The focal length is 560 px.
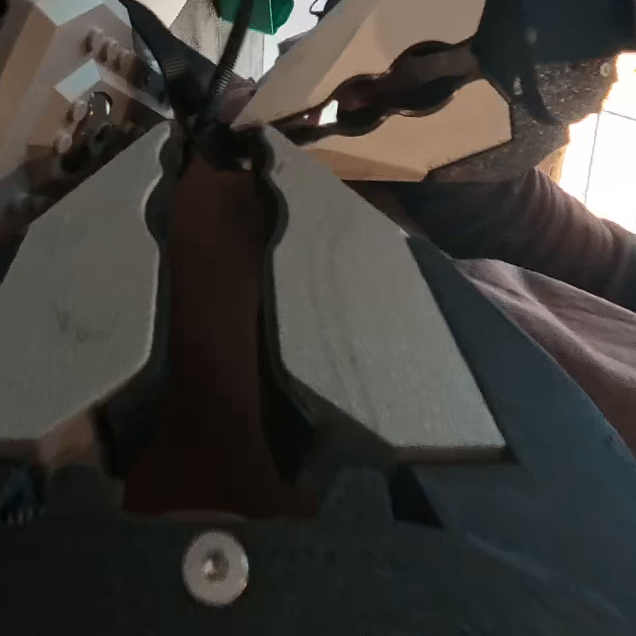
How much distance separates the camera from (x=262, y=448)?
0.205m

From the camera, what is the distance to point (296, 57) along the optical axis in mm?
148

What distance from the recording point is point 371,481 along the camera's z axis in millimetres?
68

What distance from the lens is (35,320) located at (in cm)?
7.6

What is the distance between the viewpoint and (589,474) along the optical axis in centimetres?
7.3

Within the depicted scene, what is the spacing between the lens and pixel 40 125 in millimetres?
104

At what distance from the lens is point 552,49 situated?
19.1cm

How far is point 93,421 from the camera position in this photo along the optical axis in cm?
6.8

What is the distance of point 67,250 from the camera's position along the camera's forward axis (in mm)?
86
